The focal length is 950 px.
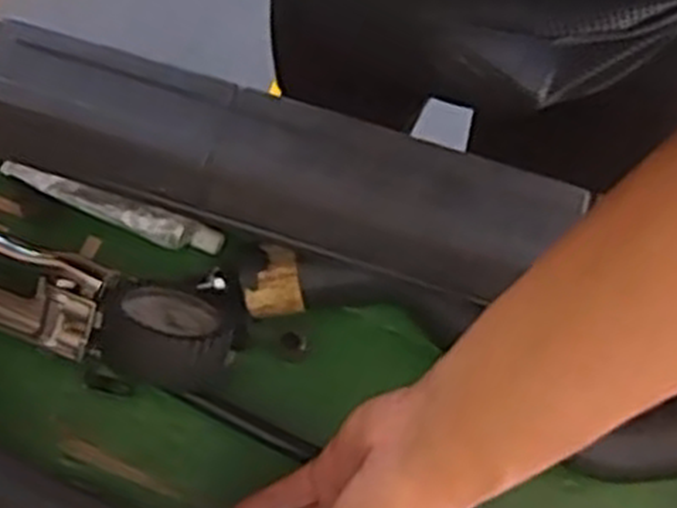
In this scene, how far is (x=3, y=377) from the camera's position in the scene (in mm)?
569

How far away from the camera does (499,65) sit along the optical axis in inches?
20.22

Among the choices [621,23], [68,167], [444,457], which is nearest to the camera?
[444,457]

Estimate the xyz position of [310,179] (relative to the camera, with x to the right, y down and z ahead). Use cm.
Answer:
(-1.5, -3.9, 49.5)

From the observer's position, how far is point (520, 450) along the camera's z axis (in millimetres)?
394

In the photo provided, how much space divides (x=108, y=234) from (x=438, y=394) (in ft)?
0.880

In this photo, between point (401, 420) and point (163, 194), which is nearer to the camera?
point (401, 420)

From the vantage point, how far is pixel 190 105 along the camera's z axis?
1.623ft

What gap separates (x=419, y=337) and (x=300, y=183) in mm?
142

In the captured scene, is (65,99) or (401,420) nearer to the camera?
(401,420)

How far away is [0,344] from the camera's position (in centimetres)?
57.2

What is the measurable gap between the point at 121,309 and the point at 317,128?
0.153m

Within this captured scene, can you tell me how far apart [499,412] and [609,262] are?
76 millimetres

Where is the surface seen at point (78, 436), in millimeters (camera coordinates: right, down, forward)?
(-156, 109, 570)

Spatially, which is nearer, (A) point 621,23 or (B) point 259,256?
(A) point 621,23

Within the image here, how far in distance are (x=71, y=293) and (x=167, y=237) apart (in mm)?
68

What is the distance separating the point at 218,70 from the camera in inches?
53.54

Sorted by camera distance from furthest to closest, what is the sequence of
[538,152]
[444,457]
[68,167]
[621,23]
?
[538,152] > [68,167] > [621,23] > [444,457]

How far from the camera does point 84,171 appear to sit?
0.529 meters

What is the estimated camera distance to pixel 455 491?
412 millimetres

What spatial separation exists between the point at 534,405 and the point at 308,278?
0.202 metres

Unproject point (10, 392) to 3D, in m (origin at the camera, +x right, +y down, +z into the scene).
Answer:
(-0.197, 0.083, 0.569)

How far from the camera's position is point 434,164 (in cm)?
50.1
